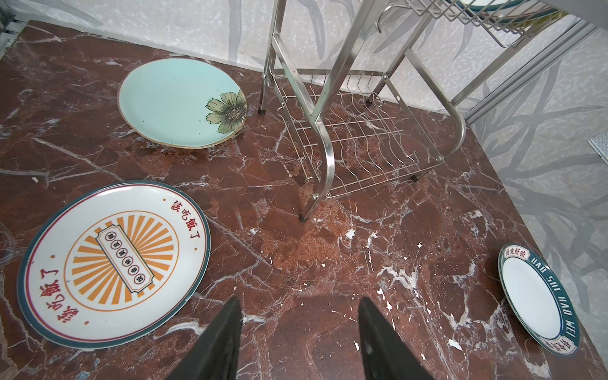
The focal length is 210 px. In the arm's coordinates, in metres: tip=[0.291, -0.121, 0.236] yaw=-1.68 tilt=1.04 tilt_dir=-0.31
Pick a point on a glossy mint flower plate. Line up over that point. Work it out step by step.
Glossy mint flower plate: pixel (182, 102)
Spot straight below the gripper: (244, 322)
Offset right in the image: about -0.154 m
Offset up in the image: about 0.321 m
Image right, in the arm's axes = (cos(yaw), sin(yaw)) = (cos(-1.68), sin(-1.68)) = (-0.109, -0.994)
Image up, in the arm's axes = (-sin(yaw), cos(yaw)) = (0.994, -0.109)
Move = offset right * image right + offset up * image up = -0.154 * (-0.109, -0.994) + 0.321 * (0.994, -0.109) = (0.336, 0.118) m
Target = tip + move = (0.291, -0.121) + (0.336, 0.118) = (0.627, -0.003) m
Distance to move = sqrt(0.336^2 + 0.118^2) = 0.356 m
Lined up before the move (within 0.02 m)? 0.356 >= 0.02, so no
